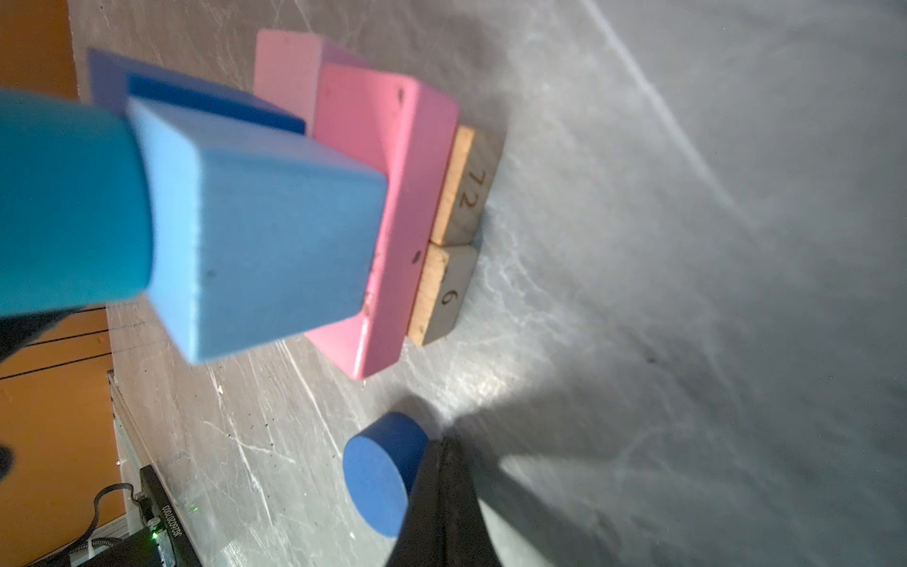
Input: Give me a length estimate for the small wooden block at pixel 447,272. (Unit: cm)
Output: 2.5
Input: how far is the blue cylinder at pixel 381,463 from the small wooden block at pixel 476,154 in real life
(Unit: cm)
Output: 8.5
